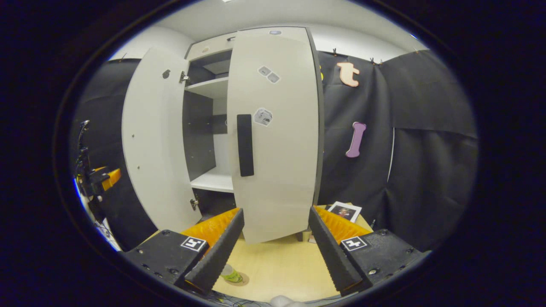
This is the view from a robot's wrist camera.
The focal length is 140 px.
Q1. Give a pixel on a cabinet, and its distance along the optical axis in cm. Don't guess: give "not visible" if it isn't shown.
A1. (213, 127), 65.3 centimeters

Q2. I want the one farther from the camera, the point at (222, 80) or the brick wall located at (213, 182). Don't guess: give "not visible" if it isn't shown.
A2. not visible

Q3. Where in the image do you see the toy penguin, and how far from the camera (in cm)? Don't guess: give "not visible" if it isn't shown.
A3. not visible

